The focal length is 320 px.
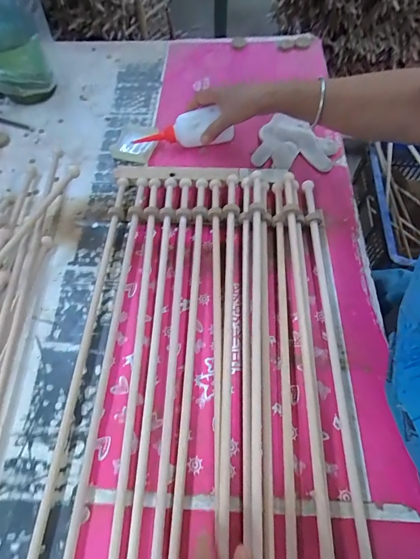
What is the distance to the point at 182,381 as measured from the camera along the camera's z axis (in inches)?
15.48

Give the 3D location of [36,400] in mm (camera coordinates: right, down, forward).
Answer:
(-212, 148, 389)

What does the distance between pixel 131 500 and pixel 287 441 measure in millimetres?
178

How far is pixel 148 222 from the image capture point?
19.30 inches

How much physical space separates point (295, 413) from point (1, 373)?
1.200 feet

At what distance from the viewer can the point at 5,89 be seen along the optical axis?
62.7 centimetres

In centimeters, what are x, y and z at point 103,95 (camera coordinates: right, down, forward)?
(-22.4, -38.8, 67.2)

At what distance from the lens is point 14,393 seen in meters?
0.392

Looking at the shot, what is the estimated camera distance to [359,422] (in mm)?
360

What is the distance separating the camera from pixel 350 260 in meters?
0.460

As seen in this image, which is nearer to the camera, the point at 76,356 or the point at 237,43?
the point at 76,356

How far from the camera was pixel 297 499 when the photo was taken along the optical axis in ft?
1.075

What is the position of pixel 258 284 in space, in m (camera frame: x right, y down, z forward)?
(0.068, 0.007, 0.444)

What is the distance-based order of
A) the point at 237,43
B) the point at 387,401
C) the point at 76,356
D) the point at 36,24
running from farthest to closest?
the point at 237,43, the point at 36,24, the point at 76,356, the point at 387,401

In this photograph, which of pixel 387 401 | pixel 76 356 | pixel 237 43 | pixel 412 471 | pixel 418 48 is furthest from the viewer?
pixel 418 48

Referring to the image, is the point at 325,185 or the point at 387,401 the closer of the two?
the point at 387,401

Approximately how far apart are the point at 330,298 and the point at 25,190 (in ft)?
1.734

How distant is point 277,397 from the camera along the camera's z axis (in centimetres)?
37.6

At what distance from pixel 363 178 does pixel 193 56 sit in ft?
1.958

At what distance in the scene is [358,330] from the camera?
410 millimetres

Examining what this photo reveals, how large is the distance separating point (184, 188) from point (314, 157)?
0.237 meters

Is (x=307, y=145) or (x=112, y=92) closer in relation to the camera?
(x=307, y=145)

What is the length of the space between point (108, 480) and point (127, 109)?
2.127 ft
